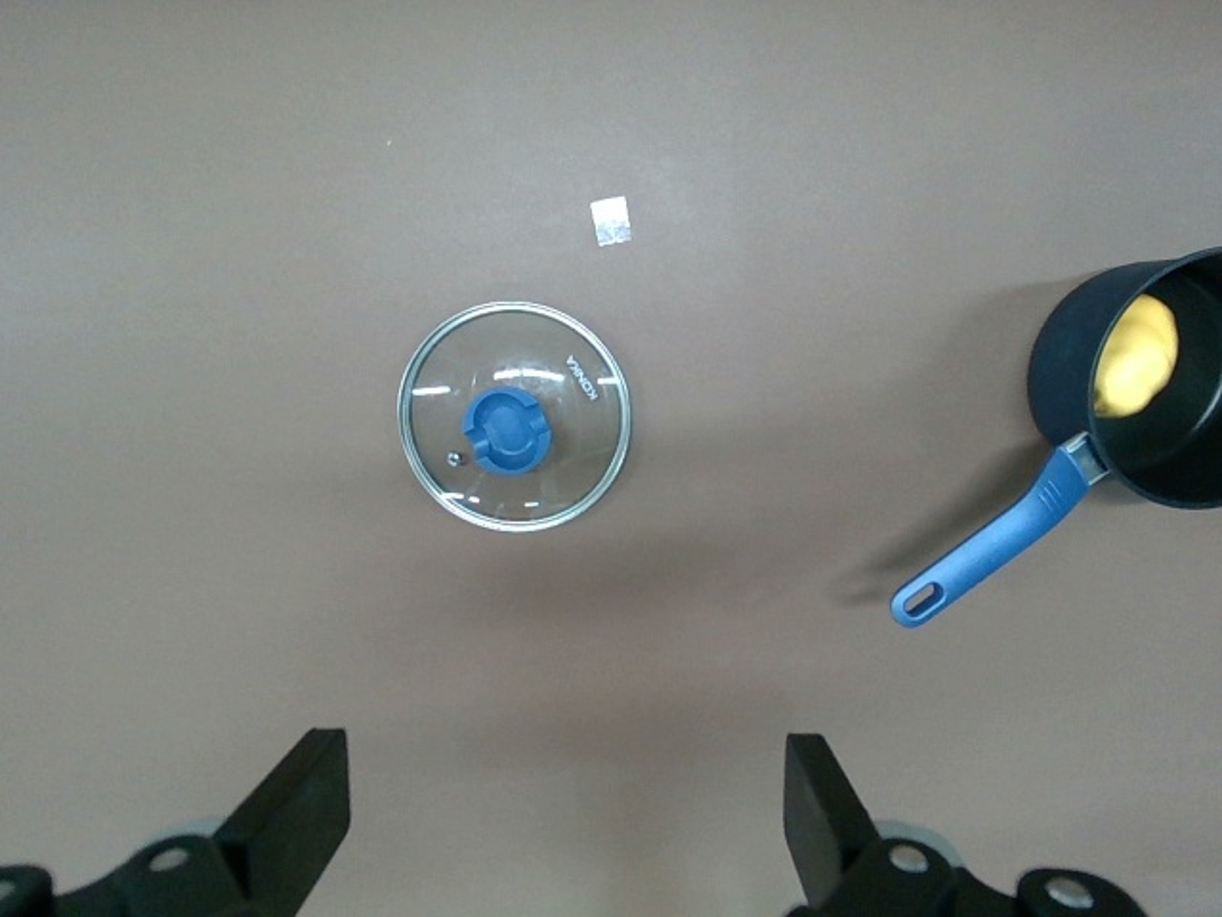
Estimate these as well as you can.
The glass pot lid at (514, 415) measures 16.8 cm across.
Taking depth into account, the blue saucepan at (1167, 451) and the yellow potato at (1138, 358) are 7.6 cm apart.
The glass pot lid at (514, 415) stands 5.7 cm high.
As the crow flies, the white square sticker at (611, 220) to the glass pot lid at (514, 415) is 15.6 cm.
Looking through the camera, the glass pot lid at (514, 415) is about 49.5 cm away.
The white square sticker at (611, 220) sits 52.2 cm from the camera.
